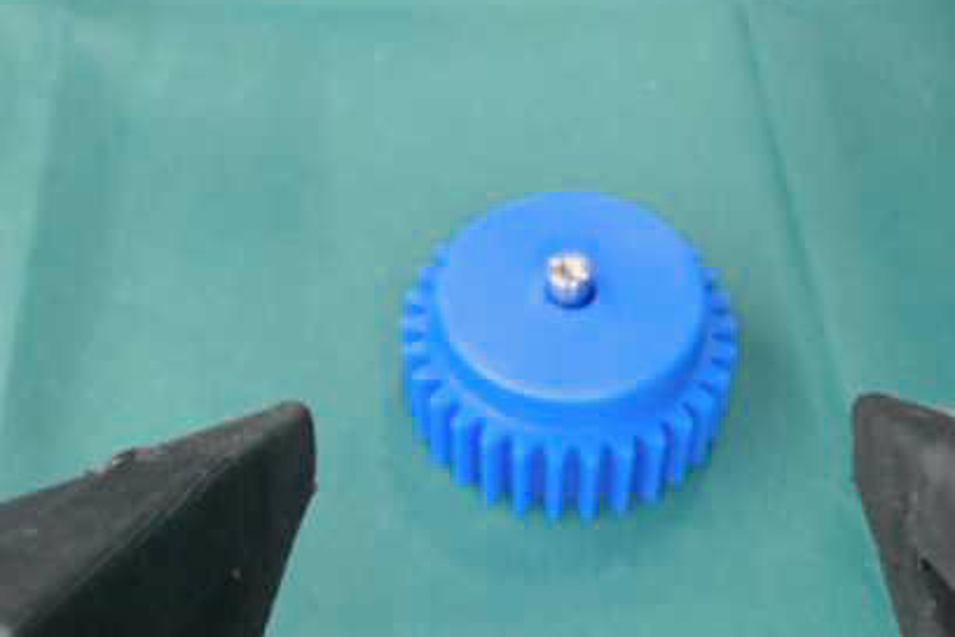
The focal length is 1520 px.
[INFO] required jaw opening for the gear: 87 millimetres
[INFO] the gear distance from lens: 387 millimetres
